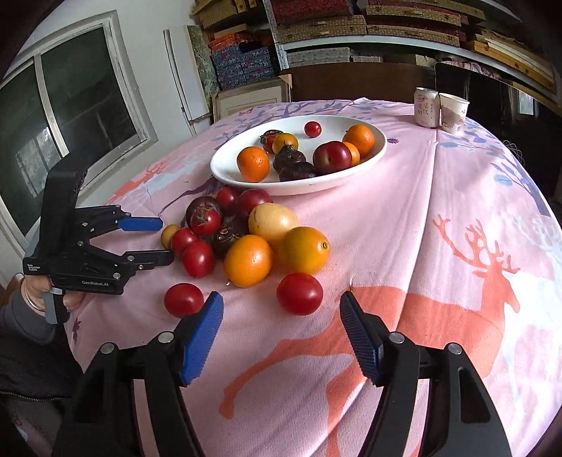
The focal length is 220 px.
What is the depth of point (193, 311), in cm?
14.3
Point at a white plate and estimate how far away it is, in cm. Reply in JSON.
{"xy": [241, 140], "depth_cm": 35.6}
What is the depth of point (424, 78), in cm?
71.1
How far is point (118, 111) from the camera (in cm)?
91.5
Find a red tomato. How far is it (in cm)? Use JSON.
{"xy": [299, 291], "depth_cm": 13.2}
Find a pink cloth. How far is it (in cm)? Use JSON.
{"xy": [439, 281], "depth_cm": 13.0}
